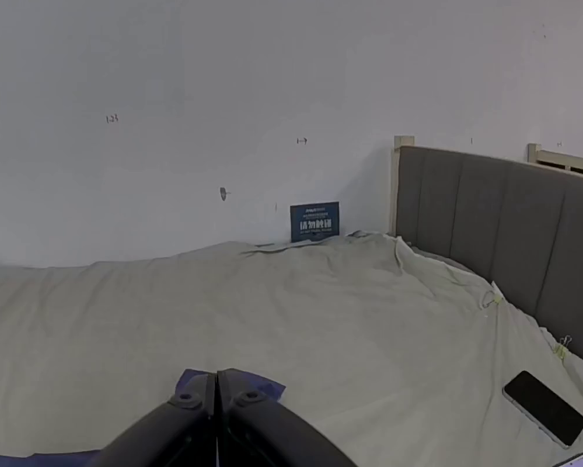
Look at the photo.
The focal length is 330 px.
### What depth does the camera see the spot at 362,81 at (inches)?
About 41.8 inches from the camera.

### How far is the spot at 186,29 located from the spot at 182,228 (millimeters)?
I'd say 654 millimeters.

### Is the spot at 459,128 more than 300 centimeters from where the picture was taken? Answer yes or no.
no

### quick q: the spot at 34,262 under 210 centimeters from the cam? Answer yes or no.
yes

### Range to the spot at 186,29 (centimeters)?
It's 87.6 centimeters away.

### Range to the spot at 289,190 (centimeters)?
The camera is 110.6 centimeters from the spot at 289,190.

